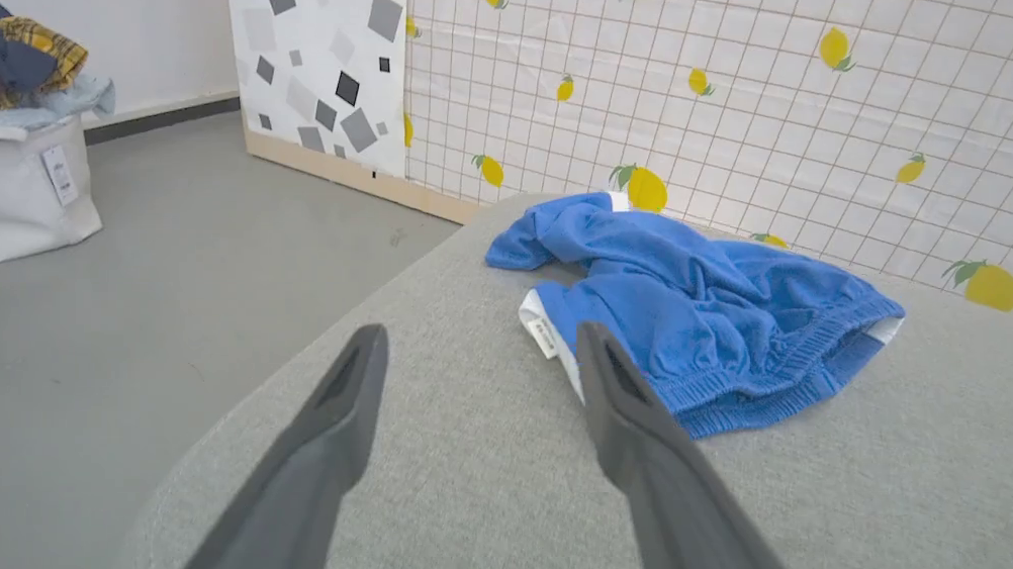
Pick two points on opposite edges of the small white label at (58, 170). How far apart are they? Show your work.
Real span ≈ 10.7 cm
Edges: (49, 147), (71, 200)
Span in pixels = sqrt((71 - 49)^2 + (200 - 147)^2) = 57 px
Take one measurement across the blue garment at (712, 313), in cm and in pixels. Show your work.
Real span ≈ 21.7 cm
Edges: (550, 201), (831, 395)
Span in pixels = sqrt((831 - 550)^2 + (395 - 201)^2) = 341 px
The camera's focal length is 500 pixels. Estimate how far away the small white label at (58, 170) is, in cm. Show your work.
Distance from the camera = focal length * real span / span in pixels = 500 * 10.7 / 57 = 93.9 cm
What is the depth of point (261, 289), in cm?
96.2
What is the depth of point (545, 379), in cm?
28.4
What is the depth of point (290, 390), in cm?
28.7
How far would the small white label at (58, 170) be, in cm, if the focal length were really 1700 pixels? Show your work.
Distance from the camera = focal length * real span / span in pixels = 1700 * 10.7 / 57 = 319.1 cm
